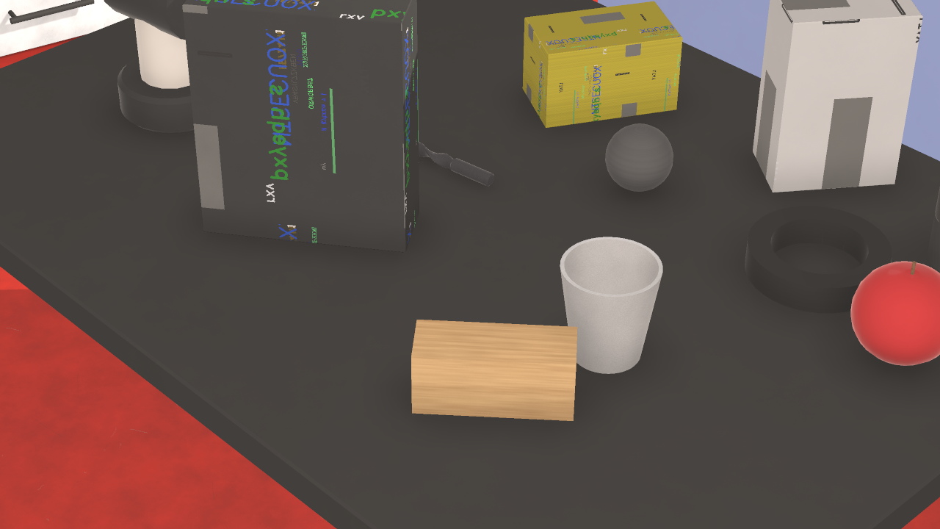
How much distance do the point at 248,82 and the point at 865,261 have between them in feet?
1.62

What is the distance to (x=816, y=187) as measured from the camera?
1.54 meters

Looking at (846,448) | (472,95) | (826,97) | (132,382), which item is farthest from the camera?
(132,382)

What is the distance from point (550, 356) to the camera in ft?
4.19

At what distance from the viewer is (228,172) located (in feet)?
4.75

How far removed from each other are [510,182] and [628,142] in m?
0.11

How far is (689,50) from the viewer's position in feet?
5.71

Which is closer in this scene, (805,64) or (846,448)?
(846,448)

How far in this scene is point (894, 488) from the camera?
1245 millimetres

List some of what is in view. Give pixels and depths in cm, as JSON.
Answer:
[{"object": "box", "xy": [601, 64], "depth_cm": 159.9}]

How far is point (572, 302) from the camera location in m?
1.31

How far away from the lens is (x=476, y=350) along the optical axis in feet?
4.21

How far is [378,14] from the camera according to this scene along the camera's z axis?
135.6cm

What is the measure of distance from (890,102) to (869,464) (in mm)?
367

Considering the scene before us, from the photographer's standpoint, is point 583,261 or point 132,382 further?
point 132,382

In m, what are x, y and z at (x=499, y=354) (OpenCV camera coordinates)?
(0.021, 0.063, 1.279)

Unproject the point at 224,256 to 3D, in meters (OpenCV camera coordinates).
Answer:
(-0.196, -0.006, 1.460)

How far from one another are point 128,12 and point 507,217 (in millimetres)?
376
